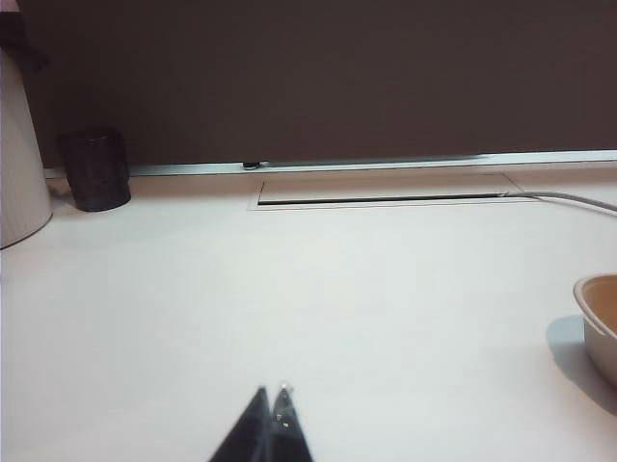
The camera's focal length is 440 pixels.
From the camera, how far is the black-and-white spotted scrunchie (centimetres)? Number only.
no black-and-white spotted scrunchie in view

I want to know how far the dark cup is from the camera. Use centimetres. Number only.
58.0

